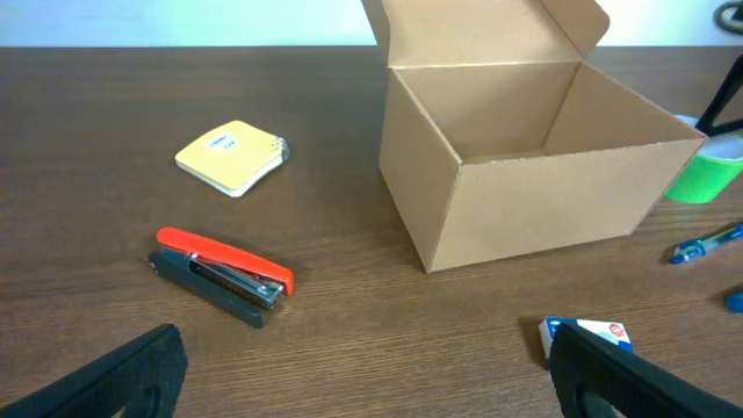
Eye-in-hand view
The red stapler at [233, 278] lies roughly 7.0 inches from the fingertips.
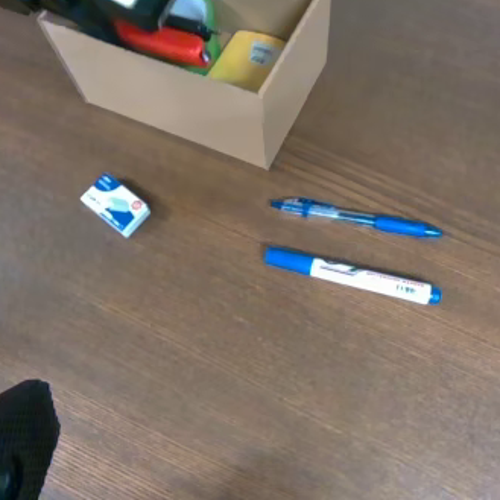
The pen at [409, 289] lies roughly 11.8 inches from the fingertips.
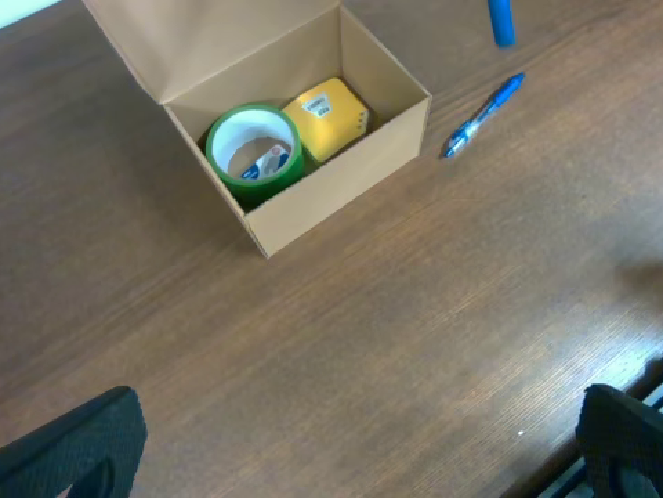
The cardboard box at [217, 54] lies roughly 15.1 inches from the fingertips.
